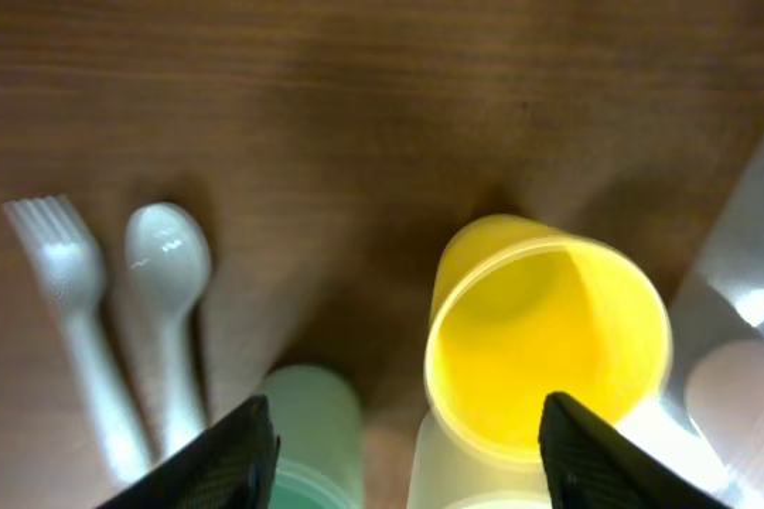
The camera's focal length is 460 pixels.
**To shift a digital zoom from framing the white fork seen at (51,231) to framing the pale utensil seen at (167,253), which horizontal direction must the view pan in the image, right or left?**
right

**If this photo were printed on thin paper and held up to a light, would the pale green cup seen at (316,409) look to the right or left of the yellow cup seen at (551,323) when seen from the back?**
right

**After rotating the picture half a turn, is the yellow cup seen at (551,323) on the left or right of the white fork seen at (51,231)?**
left

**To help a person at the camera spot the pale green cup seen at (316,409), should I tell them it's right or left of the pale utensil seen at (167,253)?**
right

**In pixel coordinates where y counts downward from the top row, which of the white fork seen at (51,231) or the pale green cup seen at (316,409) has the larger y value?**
the pale green cup

